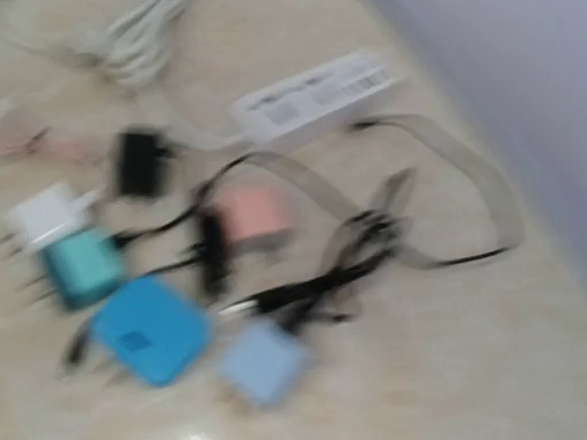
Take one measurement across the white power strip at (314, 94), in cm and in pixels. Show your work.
True span: about 5.5 cm
Endpoints: (305, 72), (329, 130)
Apparent span = sqrt((329 - 305)^2 + (130 - 72)^2) = 63 px
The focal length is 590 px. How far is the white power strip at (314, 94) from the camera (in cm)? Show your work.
Distance = focal length * true span / apparent span = 590 * 5.5 / 63 = 51.5 cm
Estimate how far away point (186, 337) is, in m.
0.37
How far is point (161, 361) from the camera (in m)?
0.36
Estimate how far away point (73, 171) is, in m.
0.44
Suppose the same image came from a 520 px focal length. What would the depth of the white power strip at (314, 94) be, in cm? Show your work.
Distance = focal length * true span / apparent span = 520 * 5.5 / 63 = 45.4 cm
